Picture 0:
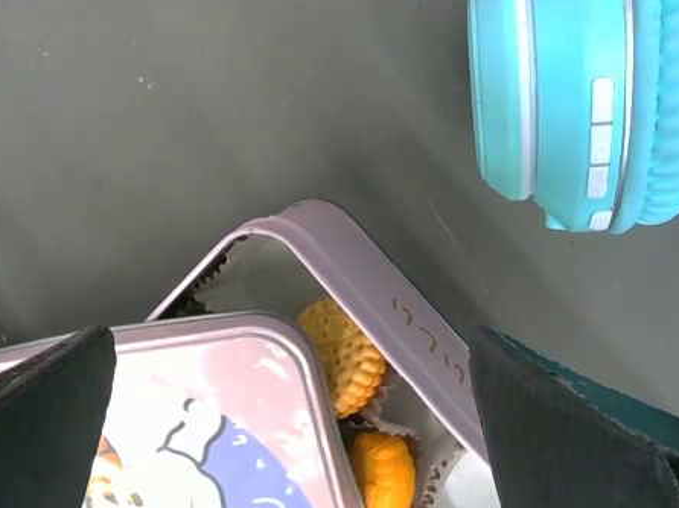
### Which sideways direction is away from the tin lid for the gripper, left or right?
Right.

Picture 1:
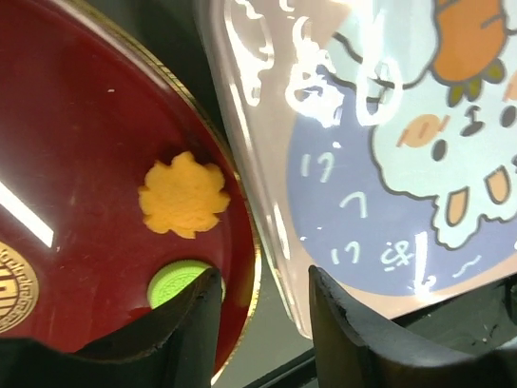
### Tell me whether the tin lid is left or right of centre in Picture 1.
Right.

